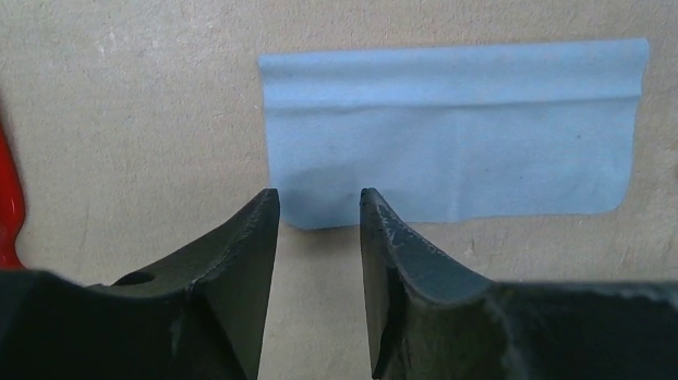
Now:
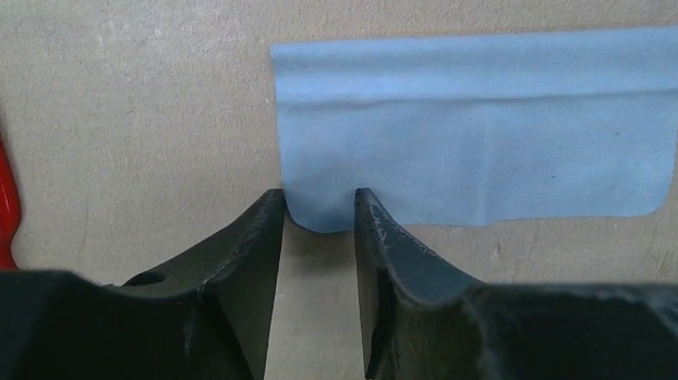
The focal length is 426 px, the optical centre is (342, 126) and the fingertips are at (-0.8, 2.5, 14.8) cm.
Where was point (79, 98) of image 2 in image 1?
[81, 104]
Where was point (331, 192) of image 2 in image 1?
[316, 192]
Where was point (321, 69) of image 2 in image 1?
[305, 77]
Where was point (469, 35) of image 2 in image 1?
[441, 47]
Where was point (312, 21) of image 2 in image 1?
[297, 33]
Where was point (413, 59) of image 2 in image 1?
[390, 68]
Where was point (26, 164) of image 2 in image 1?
[31, 166]
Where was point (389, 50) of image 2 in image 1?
[368, 60]
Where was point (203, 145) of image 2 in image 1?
[196, 148]
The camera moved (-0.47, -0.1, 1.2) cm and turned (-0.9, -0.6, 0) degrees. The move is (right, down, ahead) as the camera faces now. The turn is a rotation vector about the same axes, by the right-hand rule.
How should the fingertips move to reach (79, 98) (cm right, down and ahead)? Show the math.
Match in image 1: (81, 104)
Lens distortion: small
With the camera's turn undone = (81, 104) rotated by (0.9, 0.6, 0) degrees = (87, 97)
Disparity in x = 87 - 79 = 8 px, too small to triangulate
Depth ≈ 14.4 cm
Right of the camera = (x - centre x) * depth / focal length = (79 - 342) * 14.4 / 426 = -8.9 cm
Down from the camera = (y - centre y) * depth / focal length = (98 - 126) * 14.4 / 426 = -0.9 cm
Offset = (right, down, depth) - fingertips = (-8.9, -0.9, 14.4) - (-0.8, 2.5, 14.8) = (-8.1, -3.4, -0.4) cm
Between the fingers? no
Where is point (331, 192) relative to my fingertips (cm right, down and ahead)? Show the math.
Match in image 1: (316, 192)
Lens distortion: small, but the parallax is too slight for a reliable depth
Depth ≈ 15.1 cm
Right of the camera = (x - centre x) * depth / focal length = (331 - 342) * 15.1 / 426 = -0.4 cm
Down from the camera = (y - centre y) * depth / focal length = (192 - 126) * 15.1 / 426 = 2.3 cm
Offset = (right, down, depth) - fingertips = (-0.4, 2.3, 15.1) - (-0.8, 2.5, 14.8) = (0.4, -0.2, 0.3) cm
Between the fingers? yes
